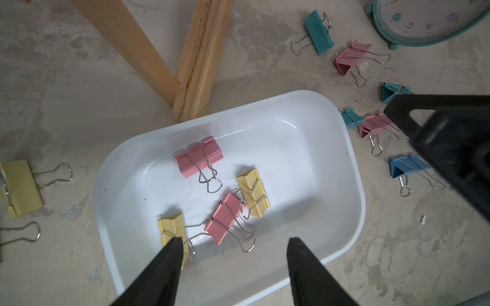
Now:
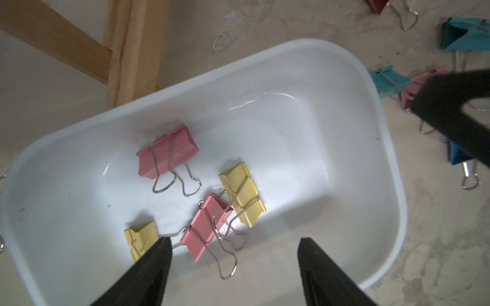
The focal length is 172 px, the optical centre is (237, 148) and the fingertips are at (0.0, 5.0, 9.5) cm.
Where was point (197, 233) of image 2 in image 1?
[219, 222]
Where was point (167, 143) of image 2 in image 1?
[201, 150]
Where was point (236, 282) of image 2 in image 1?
[250, 261]
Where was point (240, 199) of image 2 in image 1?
[254, 195]
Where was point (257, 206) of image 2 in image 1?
[264, 202]
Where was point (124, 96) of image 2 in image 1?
[190, 113]
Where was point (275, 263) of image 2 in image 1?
[277, 247]
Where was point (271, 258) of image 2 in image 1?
[274, 244]
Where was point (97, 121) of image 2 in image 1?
[165, 131]
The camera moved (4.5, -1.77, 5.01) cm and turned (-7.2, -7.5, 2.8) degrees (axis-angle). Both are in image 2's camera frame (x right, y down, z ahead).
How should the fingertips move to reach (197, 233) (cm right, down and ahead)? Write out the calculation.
Match in image 1: (219, 222)
Lens distortion: small
Corrected for the turn = (219, 222) rotated by (7.2, 7.5, -2.8) degrees = (245, 198)
Disparity in x = 245 - 197 = 48 px
Pixels from centre = 245 - 237 = 8 px
Depth = (focal length * move right - pixels from centre * move ahead) / disparity = (172 * 4.5 - 8 * 5.01) / 48 = (774 - 40.08) / 48 = 733.92 / 48 = 15.3 cm
Right of the camera ~ -3.5 cm
Down from the camera ~ 7.1 cm
Offset = (right, down, depth) - fingertips = (-3.5, 7.1, 15.3) - (0.0, 5.0, 9.5) = (-3.5, 2.1, 5.8) cm
Between the fingers? no
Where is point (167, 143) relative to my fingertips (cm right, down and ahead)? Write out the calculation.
Match in image 1: (201, 150)
Lens distortion: small
Corrected for the turn = (201, 150) rotated by (7.2, 7.5, -2.8) degrees = (223, 130)
Disparity in x = 223 - 167 = 56 px
Pixels from centre = 223 - 237 = -14 px
Depth = (focal length * move right - pixels from centre * move ahead) / disparity = (172 * 4.5 - (-14) * 5.01) / 56 = (774 - (-70.14)) / 56 = 844.14 / 56 = 15.1 cm
Right of the camera = (x - centre x) * depth / focal length = (167 - 237) * 15.1 / 172 = -6.1 cm
Down from the camera = (y - centre y) * depth / focal length = (143 - 148) * 15.1 / 172 = -0.4 cm
Offset = (right, down, depth) - fingertips = (-6.1, -0.4, 15.1) - (0.0, 5.0, 9.5) = (-6.1, -5.4, 5.6) cm
Between the fingers? no
